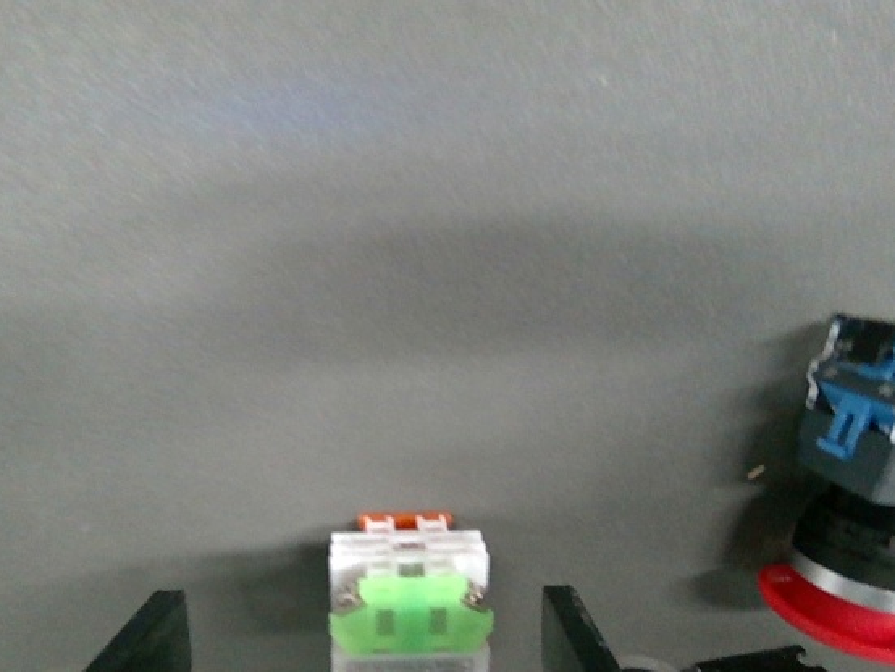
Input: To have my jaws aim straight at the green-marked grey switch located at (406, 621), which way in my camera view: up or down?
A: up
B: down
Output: A
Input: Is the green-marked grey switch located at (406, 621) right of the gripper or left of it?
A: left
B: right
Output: B
